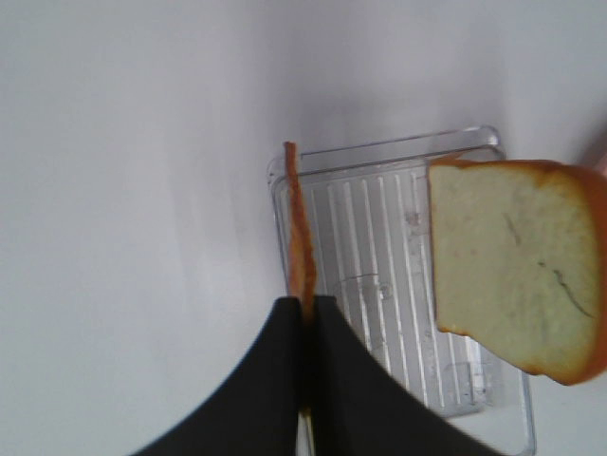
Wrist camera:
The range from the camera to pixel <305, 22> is 0.302 m.
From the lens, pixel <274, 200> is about 0.308 m away.
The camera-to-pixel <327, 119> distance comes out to 0.307 m.
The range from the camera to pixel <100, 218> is 0.301 m.
